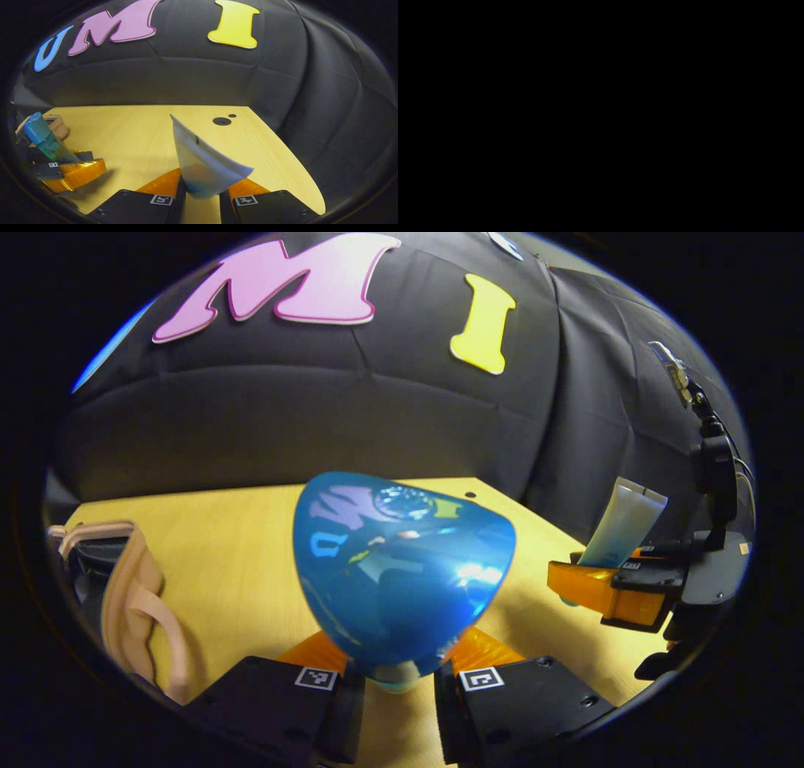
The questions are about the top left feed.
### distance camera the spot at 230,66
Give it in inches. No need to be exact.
Its depth is about 16 inches.

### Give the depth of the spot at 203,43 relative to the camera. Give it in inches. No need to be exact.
Around 14 inches.

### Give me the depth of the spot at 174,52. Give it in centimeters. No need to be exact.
Roughly 37 centimeters from the viewpoint.

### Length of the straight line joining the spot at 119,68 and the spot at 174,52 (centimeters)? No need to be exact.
The distance is about 23 centimeters.

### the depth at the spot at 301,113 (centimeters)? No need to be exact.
45 centimeters.

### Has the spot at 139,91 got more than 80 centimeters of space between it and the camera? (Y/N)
N

